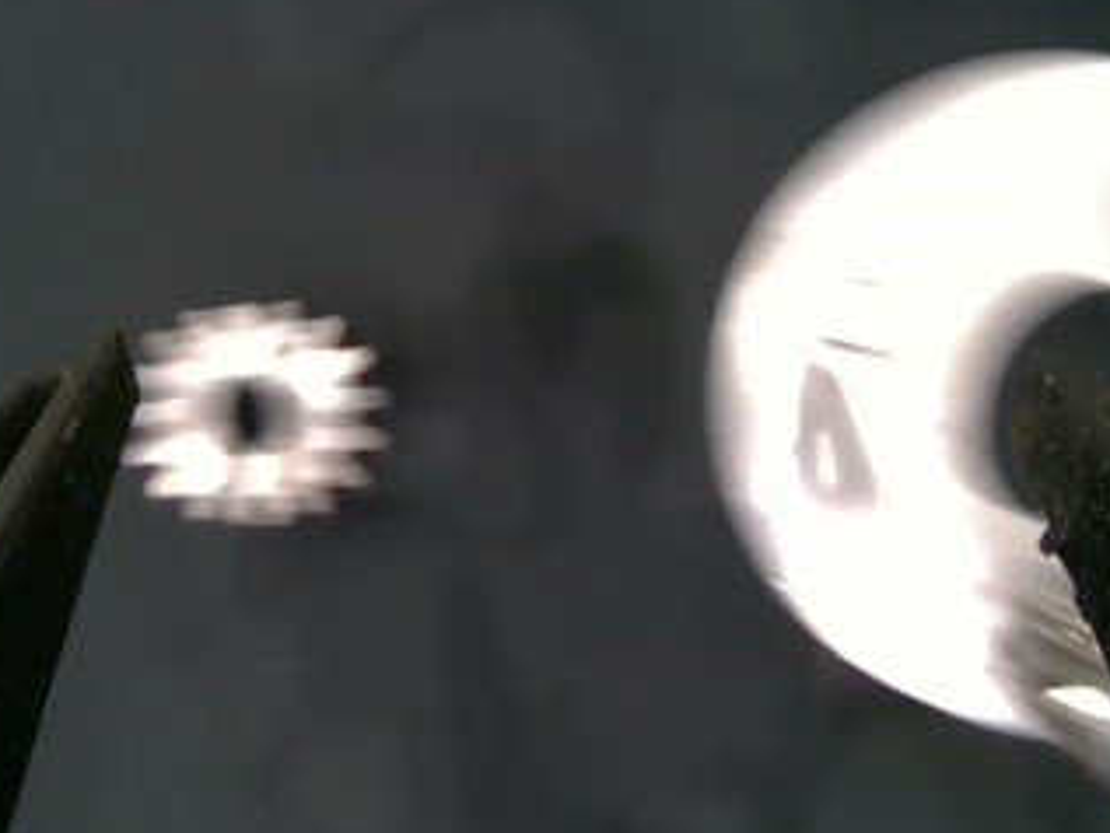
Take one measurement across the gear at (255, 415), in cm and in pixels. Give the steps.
True size ≈ 4.5 cm
Edge pixels: (255, 306), (255, 523)
Size in pixels = 523 − 306 = 217 px
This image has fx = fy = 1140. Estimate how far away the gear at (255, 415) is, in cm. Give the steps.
Depth = focal length × true size ÷ size in pixels = 1140 × 4.5 ÷ 217 = 23.6 cm
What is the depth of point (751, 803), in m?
0.246
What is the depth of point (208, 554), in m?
0.241
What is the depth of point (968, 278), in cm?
22.7
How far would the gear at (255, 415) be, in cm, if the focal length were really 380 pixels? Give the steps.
Depth = focal length × true size ÷ size in pixels = 380 × 4.5 ÷ 217 = 7.9 cm
